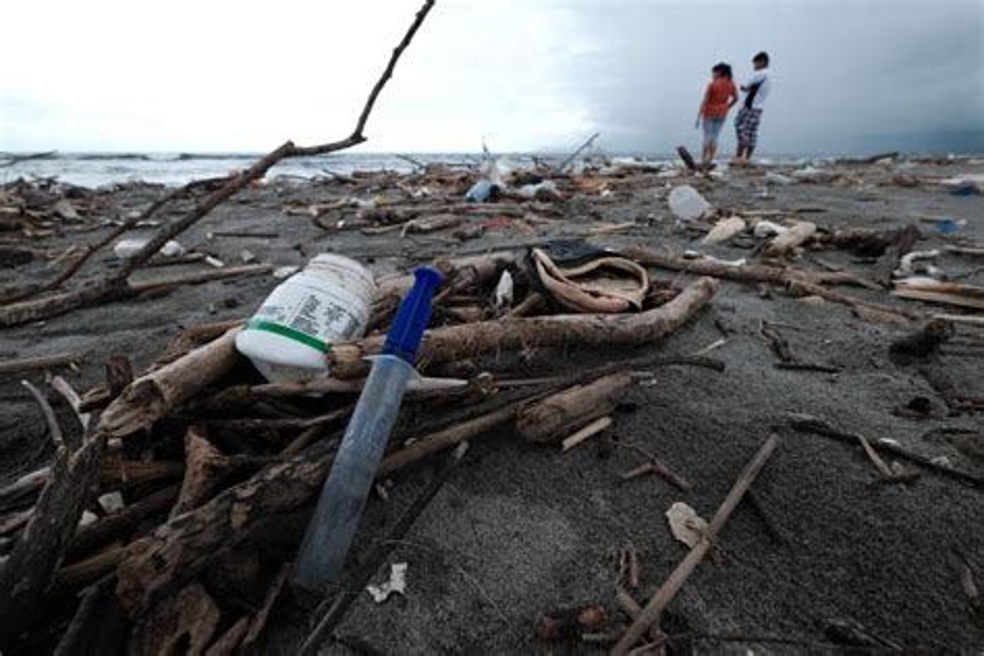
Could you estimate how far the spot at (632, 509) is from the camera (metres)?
About 0.42m
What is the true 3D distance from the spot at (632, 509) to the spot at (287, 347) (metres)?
About 0.25m
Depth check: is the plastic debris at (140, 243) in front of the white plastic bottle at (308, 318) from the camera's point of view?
No
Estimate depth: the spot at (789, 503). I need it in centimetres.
About 42cm
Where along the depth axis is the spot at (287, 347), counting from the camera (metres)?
About 0.42m
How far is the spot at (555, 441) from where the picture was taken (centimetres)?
About 46cm
